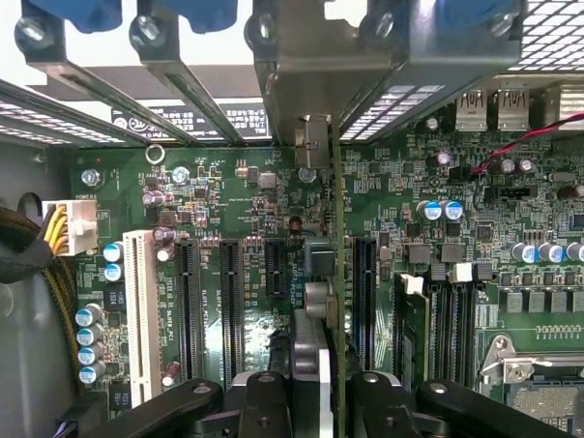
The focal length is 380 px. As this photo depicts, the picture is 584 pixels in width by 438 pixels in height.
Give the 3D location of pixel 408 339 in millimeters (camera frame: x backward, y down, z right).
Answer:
(-167, 54, 52)

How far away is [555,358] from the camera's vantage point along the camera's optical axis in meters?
0.178

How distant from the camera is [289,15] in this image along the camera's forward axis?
2.62 inches

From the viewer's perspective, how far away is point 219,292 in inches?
6.98

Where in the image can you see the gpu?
[333, 281]

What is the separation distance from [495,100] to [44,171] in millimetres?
198

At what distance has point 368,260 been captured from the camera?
171 mm

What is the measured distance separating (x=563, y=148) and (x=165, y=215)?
18.2cm

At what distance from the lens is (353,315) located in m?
0.175

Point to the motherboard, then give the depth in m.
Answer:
[521, 185], 0.177 m

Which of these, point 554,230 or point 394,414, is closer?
point 394,414

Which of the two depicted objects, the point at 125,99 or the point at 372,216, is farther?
the point at 372,216

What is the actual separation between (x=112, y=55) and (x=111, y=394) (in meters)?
0.164

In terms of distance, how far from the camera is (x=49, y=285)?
16.6 cm

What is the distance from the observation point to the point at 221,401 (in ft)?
0.318

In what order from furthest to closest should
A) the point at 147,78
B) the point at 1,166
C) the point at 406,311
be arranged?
the point at 406,311, the point at 1,166, the point at 147,78

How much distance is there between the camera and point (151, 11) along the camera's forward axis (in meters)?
0.064

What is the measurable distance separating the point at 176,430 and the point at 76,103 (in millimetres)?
85

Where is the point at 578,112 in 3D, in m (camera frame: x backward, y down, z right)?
(-0.149, -0.041, 0.112)
